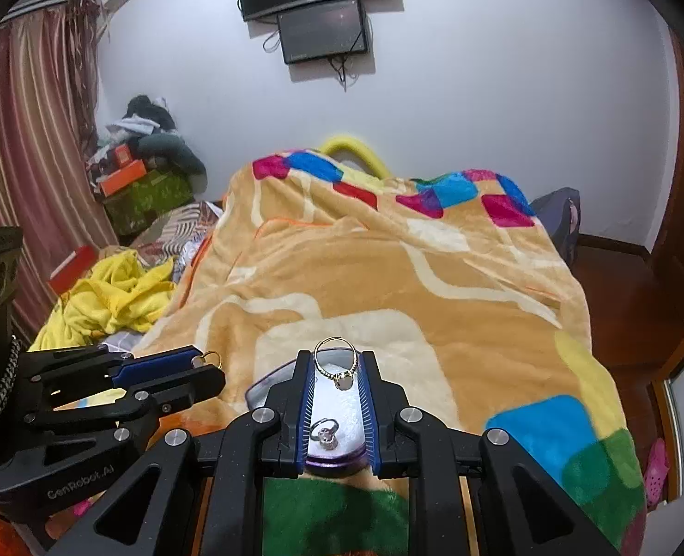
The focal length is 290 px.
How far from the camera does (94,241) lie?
1.294 m

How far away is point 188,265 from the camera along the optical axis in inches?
23.15

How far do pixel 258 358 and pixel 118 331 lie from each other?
0.475 m

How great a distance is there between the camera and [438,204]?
25.34 inches

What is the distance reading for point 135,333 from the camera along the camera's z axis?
48.1cm

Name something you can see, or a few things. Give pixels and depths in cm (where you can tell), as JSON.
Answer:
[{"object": "silver ring", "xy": [324, 433]}, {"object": "small stone", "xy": [336, 359], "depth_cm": 22.9}]

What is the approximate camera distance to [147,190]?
127.1 cm

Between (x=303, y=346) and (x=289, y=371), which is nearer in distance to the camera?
(x=289, y=371)

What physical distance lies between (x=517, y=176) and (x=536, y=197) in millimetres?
168

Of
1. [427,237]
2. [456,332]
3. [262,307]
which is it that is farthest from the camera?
[427,237]

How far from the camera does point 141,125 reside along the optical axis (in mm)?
1182

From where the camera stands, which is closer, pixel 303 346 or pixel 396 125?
pixel 303 346

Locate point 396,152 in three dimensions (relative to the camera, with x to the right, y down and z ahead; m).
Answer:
(0.271, -0.622, 1.305)

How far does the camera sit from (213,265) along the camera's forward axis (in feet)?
1.729

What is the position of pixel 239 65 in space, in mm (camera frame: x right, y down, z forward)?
(-522, -1124, 1120)

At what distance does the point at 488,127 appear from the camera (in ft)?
3.599

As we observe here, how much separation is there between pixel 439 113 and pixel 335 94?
1.646 ft

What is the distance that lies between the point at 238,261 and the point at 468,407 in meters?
0.444
